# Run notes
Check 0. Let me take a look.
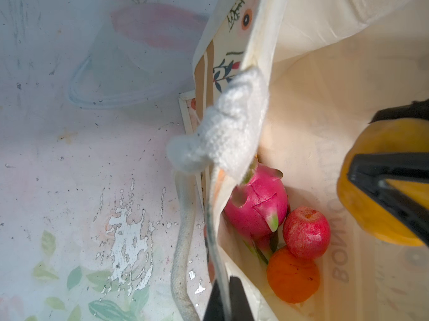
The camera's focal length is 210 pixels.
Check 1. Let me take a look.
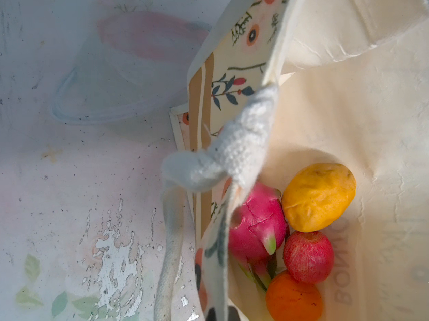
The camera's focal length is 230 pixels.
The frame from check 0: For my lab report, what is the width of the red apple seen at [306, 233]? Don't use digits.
Five centimetres
